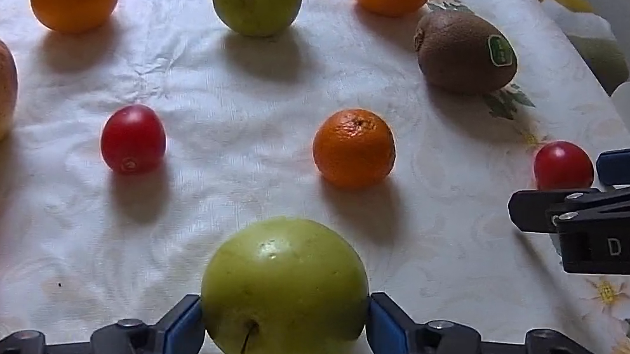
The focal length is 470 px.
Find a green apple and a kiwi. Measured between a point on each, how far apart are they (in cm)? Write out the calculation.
Green apple: at (284, 291), depth ≈ 12.5 cm
Kiwi: at (463, 53), depth ≈ 22.7 cm
Gap in the image plane ≈ 13.7 cm
Depth gap = 22.7 − 12.5 = 10.2 cm
Straight-line distance = √(gap in the image plane² + depth gap²) = √(13.7² + 10.2²) = 17.1 cm
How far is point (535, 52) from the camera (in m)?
0.278
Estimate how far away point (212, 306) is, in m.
0.133
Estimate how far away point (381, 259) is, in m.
0.188
